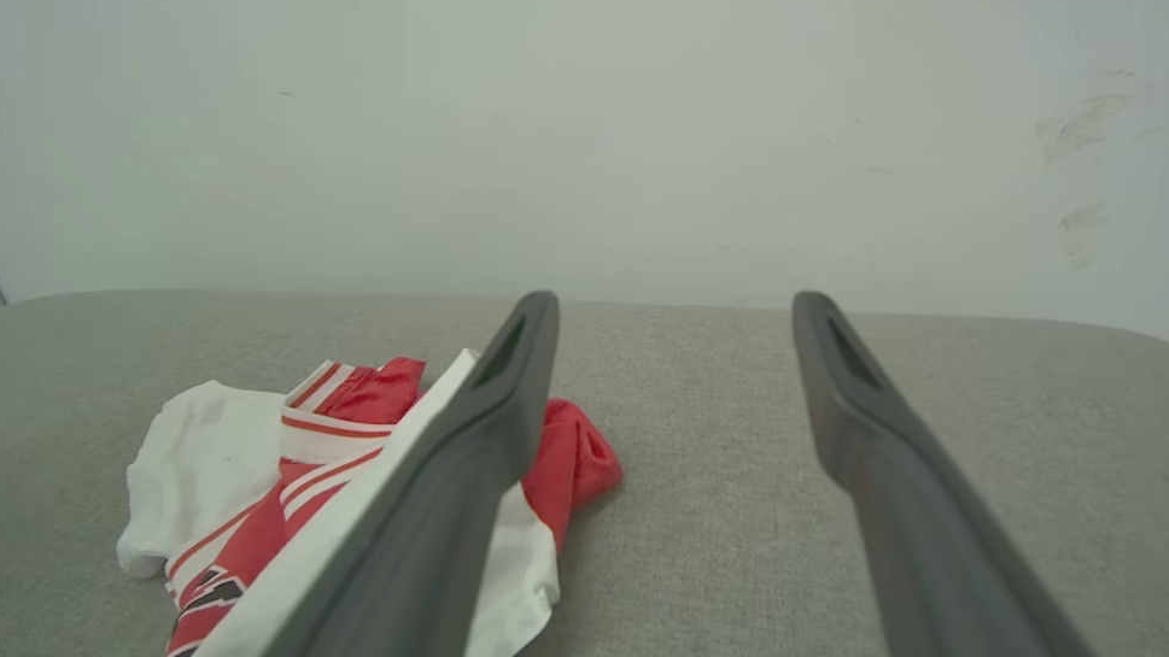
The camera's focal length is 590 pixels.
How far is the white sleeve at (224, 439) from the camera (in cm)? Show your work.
Real size: about 9.8 cm
Endpoints: (131, 513), (281, 396)
Size in the image = sqrt((281 - 131)^2 + (513 - 396)^2) = 190 px
Depth = focal length * real size / size in the image = 590 * 9.8 / 190 = 30.4 cm
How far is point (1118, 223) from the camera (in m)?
0.598
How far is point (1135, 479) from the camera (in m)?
0.293
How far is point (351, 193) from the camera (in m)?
0.696
